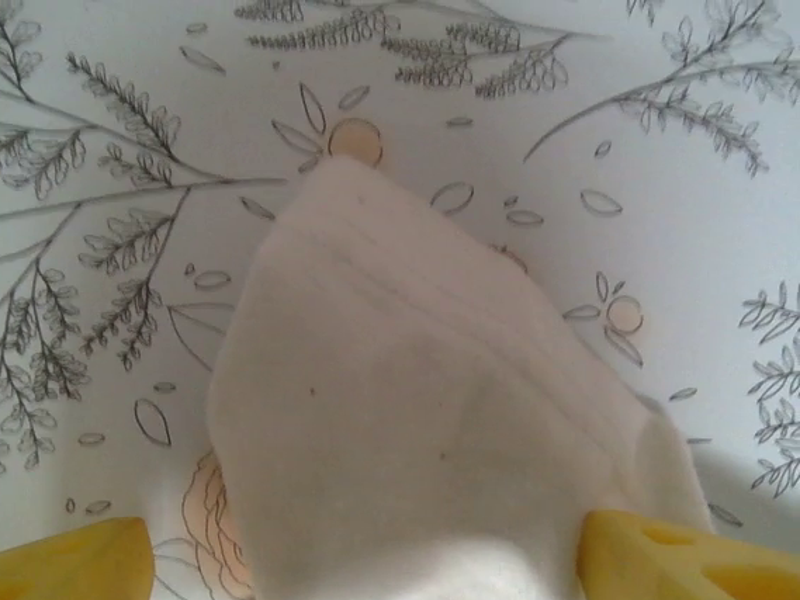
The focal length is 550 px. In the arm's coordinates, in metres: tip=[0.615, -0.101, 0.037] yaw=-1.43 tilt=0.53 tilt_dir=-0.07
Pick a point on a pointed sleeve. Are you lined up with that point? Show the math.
Pointed sleeve: pixel (392, 408)
Spot straight below the gripper: (365, 538)
Gap right in the image ≈ 0.005 m
Gap up in the image ≈ 0.022 m
Image right, in the arm's axes = (cos(yaw), sin(yaw)) = (cos(-1.43), sin(-1.43)) = (0.140, -0.990)
Image up, in the arm's axes = (-sin(yaw), cos(yaw)) = (0.990, 0.140)
Move = gap right * image right + gap up * image up = 0.005 * (0.140, -0.990) + 0.022 * (0.990, 0.140) = (0.022, -0.002) m
Goal = tip + move = (0.615, -0.101) + (0.022, -0.002) = (0.637, -0.103) m
Length of the move = sqrt(0.022^2 + (-0.002)^2) = 0.022 m
Lined up (within 0.02 m)? 0.022 >= 0.02, so no
